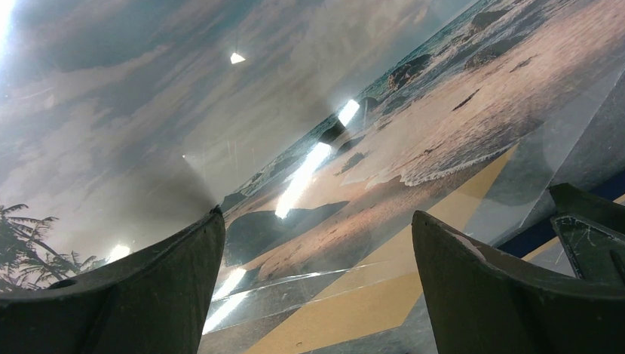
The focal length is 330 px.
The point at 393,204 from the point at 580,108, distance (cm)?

Around 15.6 centimeters

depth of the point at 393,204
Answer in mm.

Around 197 millimeters

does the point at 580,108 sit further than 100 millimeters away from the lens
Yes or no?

Yes

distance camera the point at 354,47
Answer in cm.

Around 12.9 centimeters

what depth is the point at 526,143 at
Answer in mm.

Around 221 millimeters

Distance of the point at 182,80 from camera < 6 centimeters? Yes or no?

No

